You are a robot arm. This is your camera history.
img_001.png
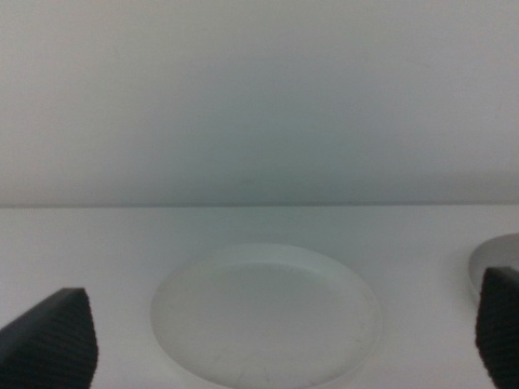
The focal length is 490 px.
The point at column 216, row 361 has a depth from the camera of 36 cm.
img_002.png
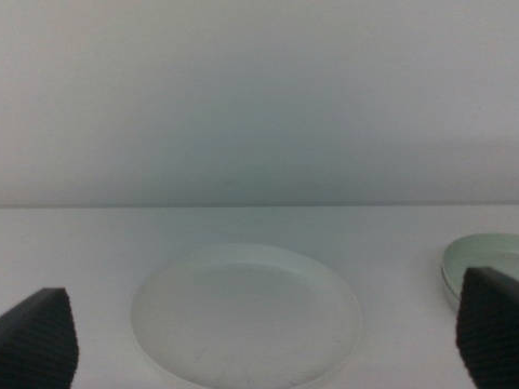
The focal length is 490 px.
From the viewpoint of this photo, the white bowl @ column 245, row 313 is 41 cm away.
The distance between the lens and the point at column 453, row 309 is 43 cm.
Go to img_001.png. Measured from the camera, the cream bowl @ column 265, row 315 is 41 cm away.
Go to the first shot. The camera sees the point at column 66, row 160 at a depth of 61 cm.
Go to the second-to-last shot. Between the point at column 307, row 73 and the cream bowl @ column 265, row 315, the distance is 31 cm.
